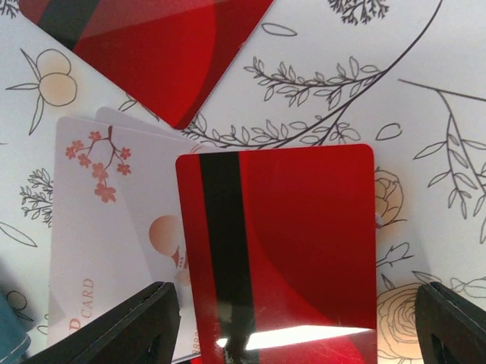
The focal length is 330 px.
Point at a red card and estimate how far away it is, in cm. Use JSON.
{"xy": [278, 202], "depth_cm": 9.2}
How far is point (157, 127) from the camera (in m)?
0.090
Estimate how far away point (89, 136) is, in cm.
9.2
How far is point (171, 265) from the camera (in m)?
0.099
